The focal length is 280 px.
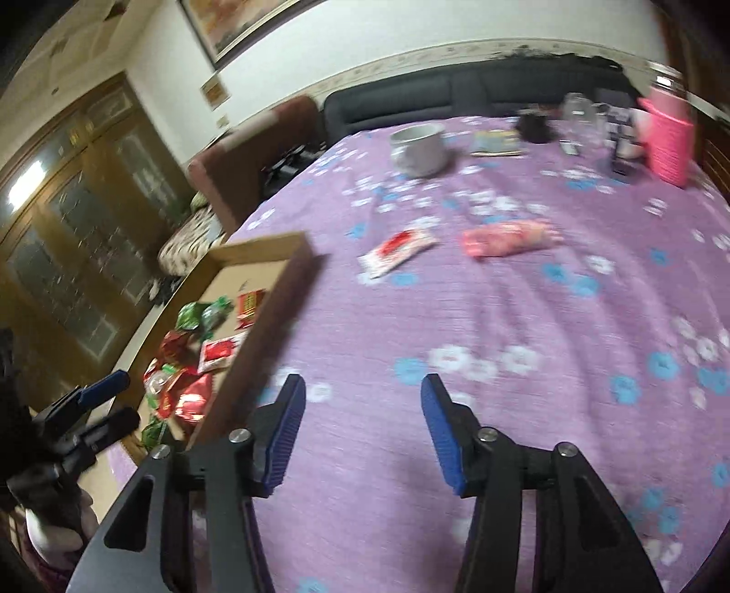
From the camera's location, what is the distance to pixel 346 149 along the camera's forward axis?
1.941 feet

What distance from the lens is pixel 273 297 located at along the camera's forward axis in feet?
0.84

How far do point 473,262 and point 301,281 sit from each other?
17.8 centimetres

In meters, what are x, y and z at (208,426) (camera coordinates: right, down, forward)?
(-0.122, 0.094, 0.182)

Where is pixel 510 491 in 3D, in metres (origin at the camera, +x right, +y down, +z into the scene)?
(0.036, 0.045, 0.051)

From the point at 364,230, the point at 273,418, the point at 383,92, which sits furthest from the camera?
the point at 383,92

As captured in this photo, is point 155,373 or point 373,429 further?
point 155,373

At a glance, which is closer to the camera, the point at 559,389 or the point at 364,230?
the point at 559,389

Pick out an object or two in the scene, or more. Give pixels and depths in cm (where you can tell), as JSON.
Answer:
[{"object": "pink cup", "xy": [668, 136]}, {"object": "pink packet", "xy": [507, 237], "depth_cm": 21.9}, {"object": "white-and-red packet", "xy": [394, 251], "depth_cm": 27.3}, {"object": "white mug", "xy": [420, 148], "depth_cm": 33.4}]

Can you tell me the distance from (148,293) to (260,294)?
3118 mm

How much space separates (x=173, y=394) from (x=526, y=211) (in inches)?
16.12

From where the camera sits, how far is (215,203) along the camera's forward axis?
4.123ft

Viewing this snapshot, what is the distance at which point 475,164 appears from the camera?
0.34 metres

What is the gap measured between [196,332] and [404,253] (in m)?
0.26

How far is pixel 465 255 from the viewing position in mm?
244

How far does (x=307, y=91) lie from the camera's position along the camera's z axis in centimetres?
150.8

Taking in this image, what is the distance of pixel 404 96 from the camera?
1153mm

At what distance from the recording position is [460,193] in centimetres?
30.7
